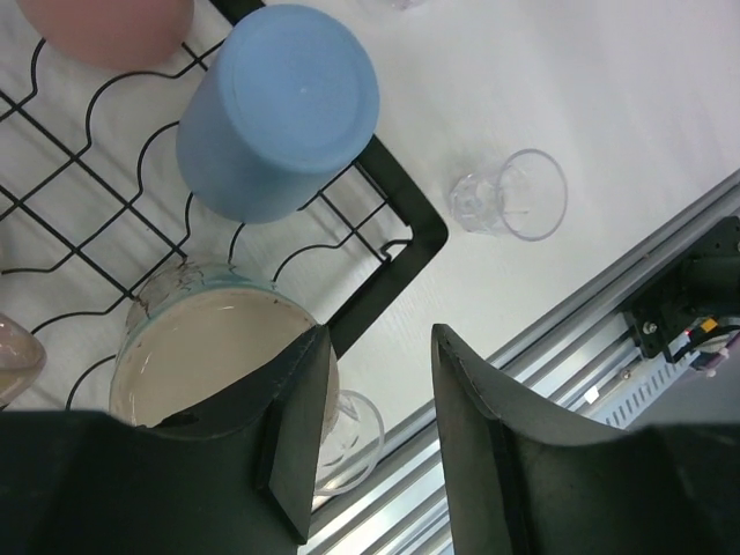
**The blue tumbler at [281, 115]: left or right of the hand?**
Left

**Sideways adjustment for the pale pink cup at [124, 35]?**
128 mm left

**Work out how far the blue tumbler at [281, 115] is from the camera's viewpoint.**
Approximately 159 mm

